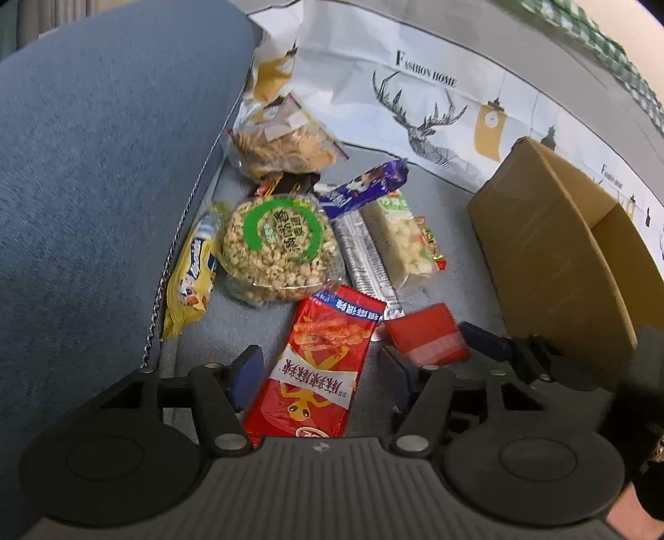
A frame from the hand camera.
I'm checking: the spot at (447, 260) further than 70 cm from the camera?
No.

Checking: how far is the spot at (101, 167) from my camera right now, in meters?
0.093 m.

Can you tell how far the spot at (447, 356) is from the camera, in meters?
0.227 m.

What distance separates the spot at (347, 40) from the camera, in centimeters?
37.5 cm.

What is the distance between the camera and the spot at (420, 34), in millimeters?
376 mm.

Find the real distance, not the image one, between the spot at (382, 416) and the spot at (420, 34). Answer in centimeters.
54.6 cm.

